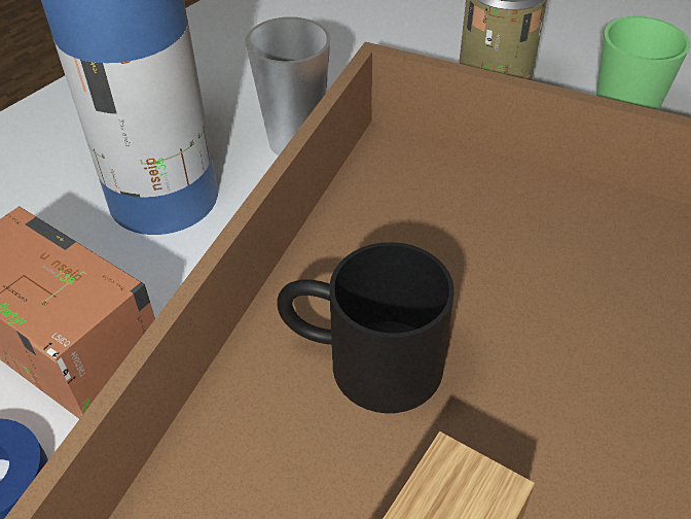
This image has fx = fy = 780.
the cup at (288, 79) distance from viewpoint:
61 centimeters
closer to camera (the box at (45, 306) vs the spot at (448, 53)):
the box at (45, 306)
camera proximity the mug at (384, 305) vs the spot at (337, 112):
the mug at (384, 305)
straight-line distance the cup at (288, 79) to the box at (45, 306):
25 centimeters
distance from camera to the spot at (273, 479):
47 centimeters
